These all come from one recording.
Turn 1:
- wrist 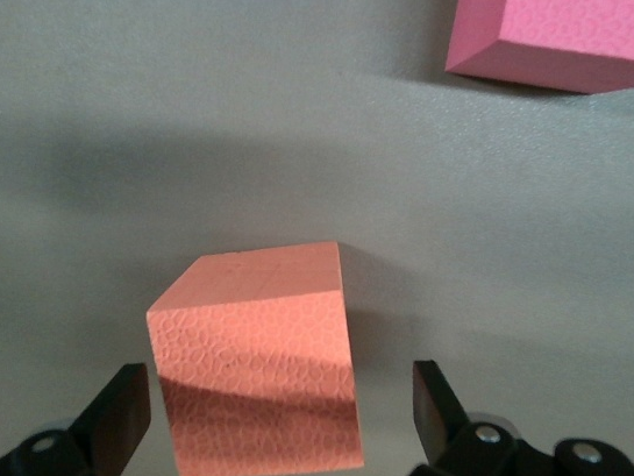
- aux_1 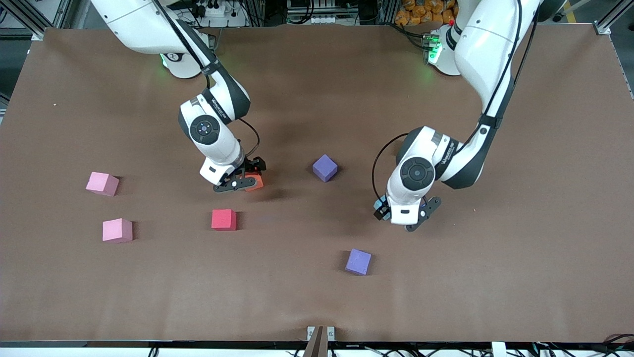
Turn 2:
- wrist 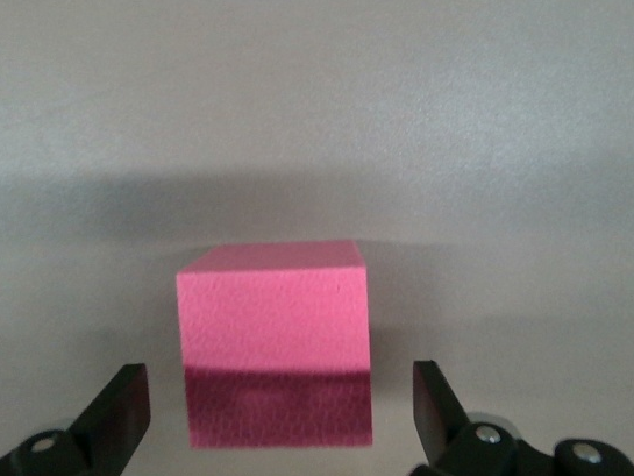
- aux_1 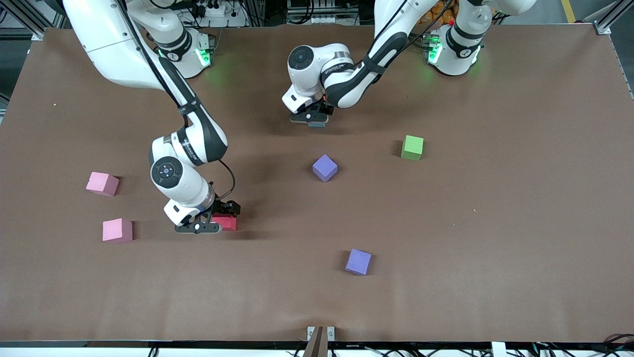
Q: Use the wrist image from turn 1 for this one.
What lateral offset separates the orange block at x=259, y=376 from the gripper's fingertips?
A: 5 millimeters left
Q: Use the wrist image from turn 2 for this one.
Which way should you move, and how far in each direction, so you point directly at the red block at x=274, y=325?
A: 1 millimeter left, 25 millimeters up
